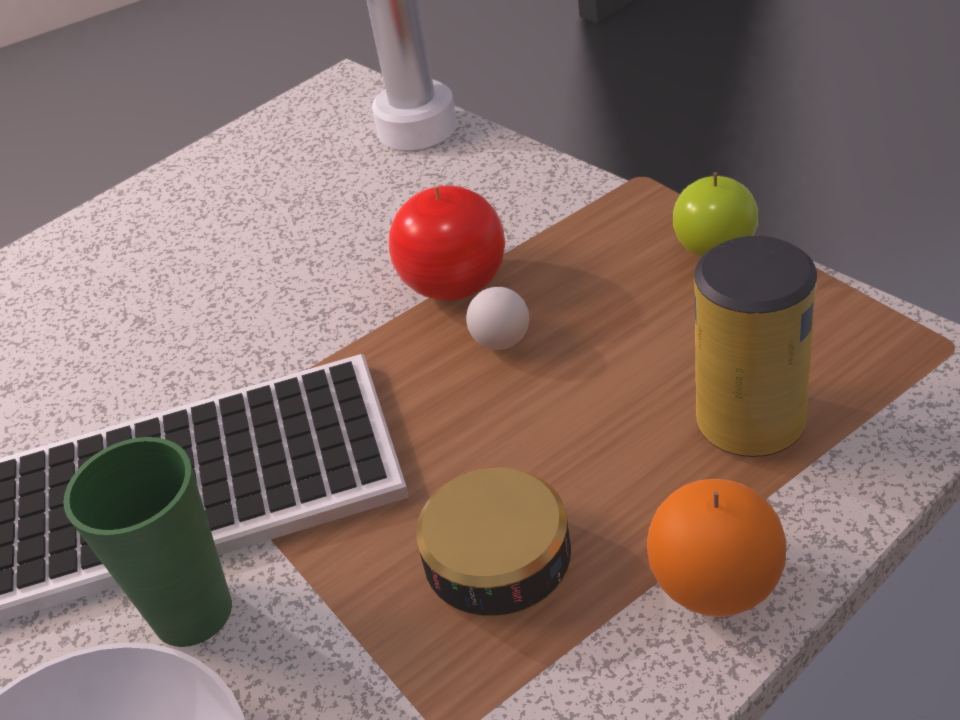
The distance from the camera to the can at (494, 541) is 64.0cm.
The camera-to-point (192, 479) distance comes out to 60.3cm.
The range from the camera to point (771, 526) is 59.7cm.
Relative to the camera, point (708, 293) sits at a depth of 63.8cm.
